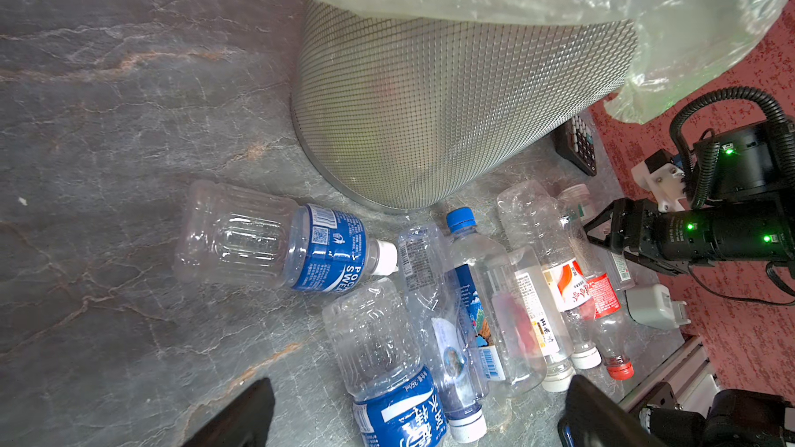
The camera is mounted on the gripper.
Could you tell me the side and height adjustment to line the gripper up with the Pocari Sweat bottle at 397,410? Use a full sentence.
Before approaching the Pocari Sweat bottle at 397,410, the arm must first move 1.5 centimetres left and 11.4 centimetres down.
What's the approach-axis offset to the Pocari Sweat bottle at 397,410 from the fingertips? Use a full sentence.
In the pointing direction, the distance still to close between the jaws and the Pocari Sweat bottle at 397,410 is 6.8 centimetres.
